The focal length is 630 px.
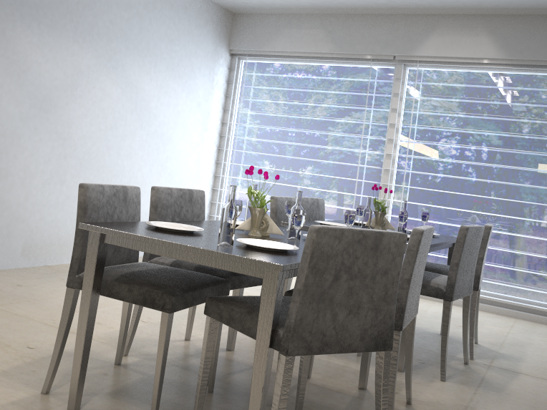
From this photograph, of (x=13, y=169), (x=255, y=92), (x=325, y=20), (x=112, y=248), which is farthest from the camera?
(x=255, y=92)

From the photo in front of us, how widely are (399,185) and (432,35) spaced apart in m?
1.38

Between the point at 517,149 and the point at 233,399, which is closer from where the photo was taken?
the point at 233,399

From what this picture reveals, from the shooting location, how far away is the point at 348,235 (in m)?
1.89

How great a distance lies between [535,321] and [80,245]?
13.4ft

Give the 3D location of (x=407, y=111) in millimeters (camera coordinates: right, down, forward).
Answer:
(1238, -863, 5843)

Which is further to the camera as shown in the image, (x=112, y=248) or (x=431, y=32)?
(x=431, y=32)

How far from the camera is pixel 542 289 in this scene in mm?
5362

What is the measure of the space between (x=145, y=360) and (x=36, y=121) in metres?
2.23

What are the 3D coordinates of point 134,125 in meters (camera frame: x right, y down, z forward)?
(-1.18, -0.67, 5.31)

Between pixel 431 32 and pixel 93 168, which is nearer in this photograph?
pixel 93 168

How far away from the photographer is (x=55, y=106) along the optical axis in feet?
14.7

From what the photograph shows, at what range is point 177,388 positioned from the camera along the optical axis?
2.58 metres

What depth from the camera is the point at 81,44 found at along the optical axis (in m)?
4.60

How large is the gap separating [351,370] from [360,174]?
3.09 metres

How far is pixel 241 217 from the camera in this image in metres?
6.57

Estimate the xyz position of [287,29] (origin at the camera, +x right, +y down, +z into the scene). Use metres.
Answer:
(0.14, -1.75, 6.19)

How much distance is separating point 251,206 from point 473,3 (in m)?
3.51

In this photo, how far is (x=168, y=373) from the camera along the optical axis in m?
2.75

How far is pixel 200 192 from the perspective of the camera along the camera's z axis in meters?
3.16

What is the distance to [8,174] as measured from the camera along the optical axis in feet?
13.8

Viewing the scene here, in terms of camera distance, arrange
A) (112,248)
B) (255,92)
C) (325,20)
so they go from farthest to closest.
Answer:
(255,92)
(325,20)
(112,248)

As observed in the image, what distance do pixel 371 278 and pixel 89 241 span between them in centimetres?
96
